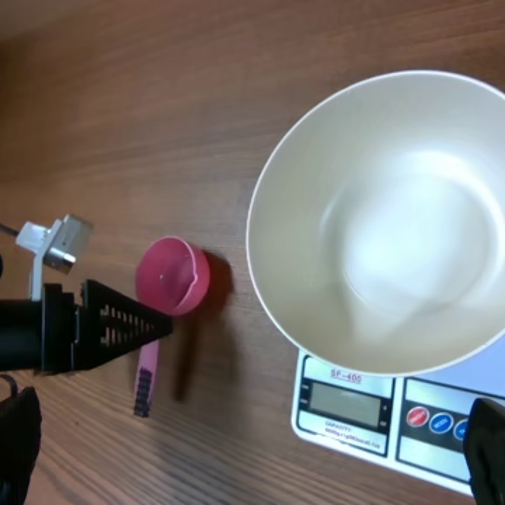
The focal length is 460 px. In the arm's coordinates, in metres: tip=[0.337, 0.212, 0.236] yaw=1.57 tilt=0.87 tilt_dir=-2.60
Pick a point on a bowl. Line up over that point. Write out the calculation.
Bowl: at (406, 223)
Going straight down, the gripper lands at: (445, 396)
Gap right in the image: about -0.011 m
Gap up in the image: about 0.110 m
Image right, in the arm's axes = (cos(yaw), sin(yaw)) = (cos(1.57), sin(1.57)) = (0.001, 1.000)
Image up, in the arm's axes = (-sin(yaw), cos(yaw)) = (-1.000, 0.001)
Move = gap right * image right + gap up * image up = -0.011 * (0.001, 1.000) + 0.110 * (-1.000, 0.001) = (-0.110, -0.011) m
Goal = tip + move = (0.337, 0.212) + (-0.110, -0.011) = (0.227, 0.201) m
Length of the move = sqrt((-0.110)^2 + (-0.011)^2) = 0.111 m
Already lined up (within 0.02 m)? 0.111 >= 0.02, so no
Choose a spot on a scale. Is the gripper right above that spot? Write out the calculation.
Scale: at (425, 413)
Going straight down, the gripper lands at: (445, 396)
Gap right in the image: about -0.013 m
Gap up in the image: about -0.010 m
Image right, in the arm's axes = (cos(yaw), sin(yaw)) = (cos(1.57), sin(1.57)) = (0.001, 1.000)
Image up, in the arm's axes = (-sin(yaw), cos(yaw)) = (-1.000, 0.001)
Move = gap right * image right + gap up * image up = -0.013 * (0.001, 1.000) + (-0.010) * (-1.000, 0.001) = (0.010, -0.013) m
Goal = tip + move = (0.337, 0.212) + (0.010, -0.013) = (0.347, 0.199) m
Length of the move = sqrt(0.010^2 + (-0.013)^2) = 0.016 m
Lined up (within 0.02 m)? 0.016 < 0.02, so yes
